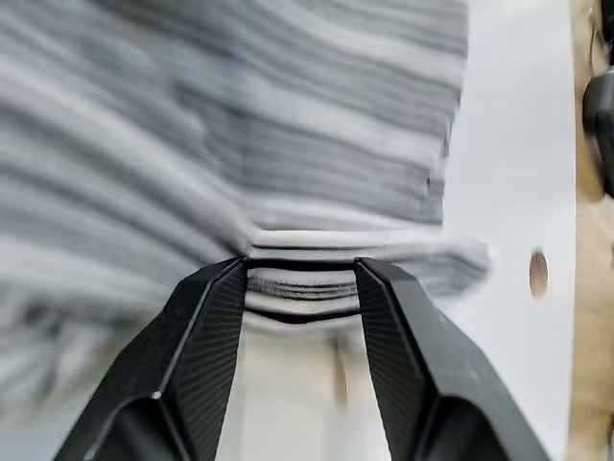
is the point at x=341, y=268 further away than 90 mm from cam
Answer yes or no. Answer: Yes
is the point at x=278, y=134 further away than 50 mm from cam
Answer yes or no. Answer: Yes
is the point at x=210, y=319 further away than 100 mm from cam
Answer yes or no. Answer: No
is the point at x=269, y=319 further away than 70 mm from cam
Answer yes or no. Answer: Yes
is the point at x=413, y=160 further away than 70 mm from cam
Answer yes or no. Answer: Yes
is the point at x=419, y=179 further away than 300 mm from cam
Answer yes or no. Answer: No
